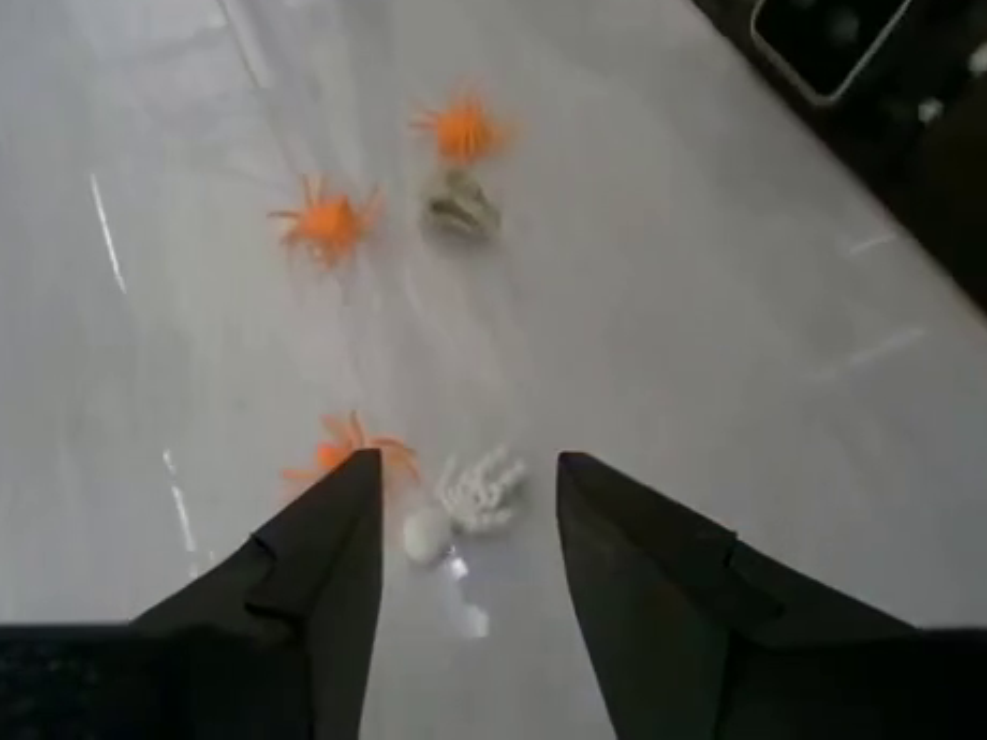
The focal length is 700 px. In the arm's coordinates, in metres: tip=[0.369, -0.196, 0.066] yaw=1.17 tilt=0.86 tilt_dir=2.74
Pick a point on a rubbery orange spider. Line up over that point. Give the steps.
Rubbery orange spider: at (468, 131)
Going straight down, the gripper lands at: (453, 568)
Offset right in the image ≈ 0.008 m
Offset up in the image ≈ 0.133 m
Image right, in the arm's axes = (cos(yaw), sin(yaw)) = (cos(1.17), sin(1.17)) = (0.390, 0.921)
Image up, in the arm's axes = (-sin(yaw), cos(yaw)) = (-0.921, 0.390)
Move = offset right · image right + offset up · image up = 0.008 · (0.390, 0.921) + 0.133 · (-0.921, 0.390) = (-0.119, 0.059) m
New position = tip + move = (0.369, -0.196) + (-0.119, 0.059) = (0.250, -0.137) m
Distance to move = √((-0.119)² + 0.059²) = 0.133 m
Lined up before the move (within 0.02 m)? 0.133 ≥ 0.02, so no
